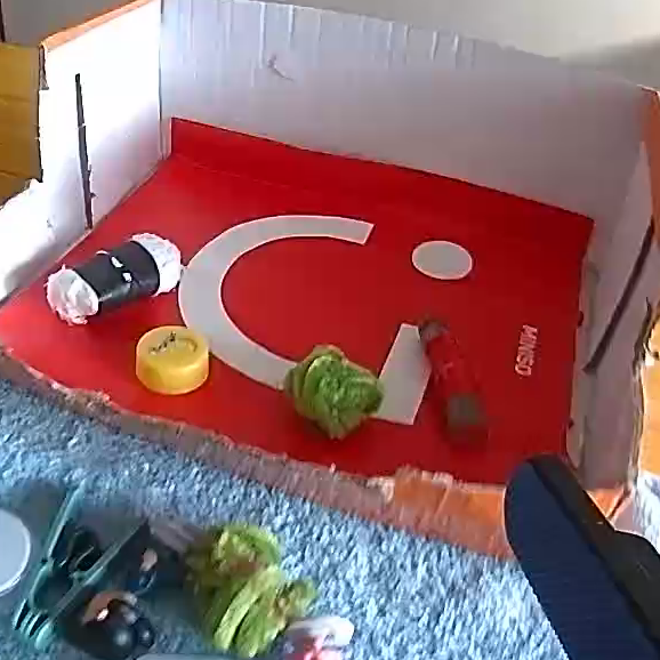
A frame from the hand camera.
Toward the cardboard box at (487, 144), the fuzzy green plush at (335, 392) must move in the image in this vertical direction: up.
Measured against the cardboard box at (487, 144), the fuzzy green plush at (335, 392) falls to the left in the image.
